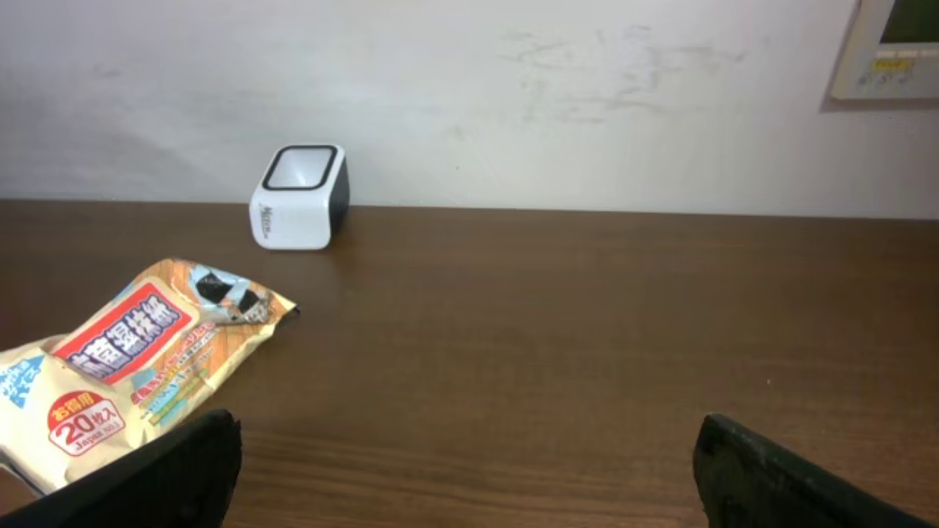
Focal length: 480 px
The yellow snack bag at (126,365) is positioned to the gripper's left.
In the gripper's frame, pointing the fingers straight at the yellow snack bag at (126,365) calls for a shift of 226 mm to the left and 122 mm down.
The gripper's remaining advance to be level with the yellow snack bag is 183 mm.
